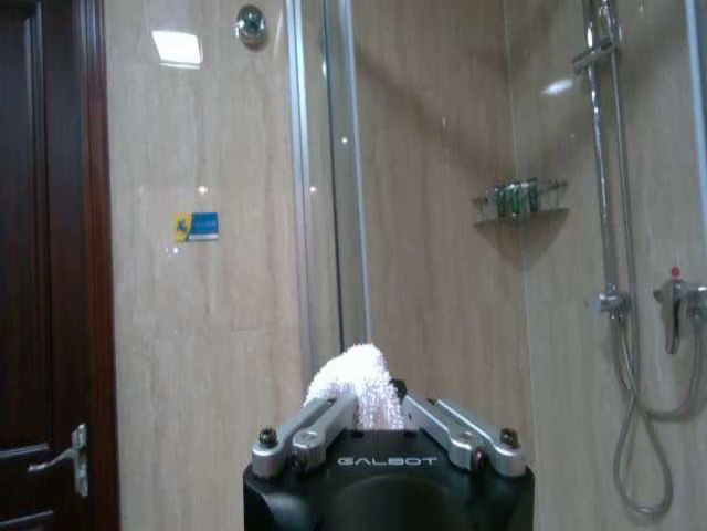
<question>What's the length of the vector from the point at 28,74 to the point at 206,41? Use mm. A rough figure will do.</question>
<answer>roughly 505 mm</answer>
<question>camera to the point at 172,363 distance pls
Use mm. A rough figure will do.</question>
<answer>roughly 1018 mm</answer>
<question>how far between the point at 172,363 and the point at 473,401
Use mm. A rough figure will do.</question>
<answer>roughly 995 mm</answer>
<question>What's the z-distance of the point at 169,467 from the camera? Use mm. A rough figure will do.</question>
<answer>roughly 999 mm</answer>
